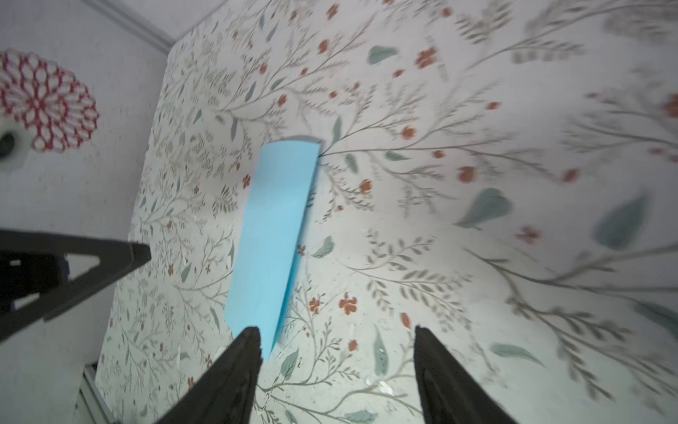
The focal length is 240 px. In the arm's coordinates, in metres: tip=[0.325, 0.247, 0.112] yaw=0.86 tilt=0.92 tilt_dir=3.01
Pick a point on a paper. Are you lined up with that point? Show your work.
Paper: pixel (273, 239)
Where the gripper would land if lowered vertically: (412, 312)
Offset right in the picture ≈ -0.139 m
Offset up in the picture ≈ 0.059 m
Picture right, in the arm's axes = (cos(yaw), sin(yaw)) = (cos(0.86), sin(0.86)) = (0.652, 0.758)
Picture up, in the arm's axes = (-sin(yaw), cos(yaw)) = (-0.758, 0.652)
Move = offset right * picture right + offset up * picture up = -0.139 * (0.652, 0.758) + 0.059 * (-0.758, 0.652) = (-0.135, -0.067) m
Goal = tip + move = (0.325, 0.247) + (-0.135, -0.067) = (0.190, 0.180) m
Distance to move = sqrt((-0.135)^2 + (-0.067)^2) = 0.151 m
Lined up (within 0.02 m)? 0.151 >= 0.02, so no
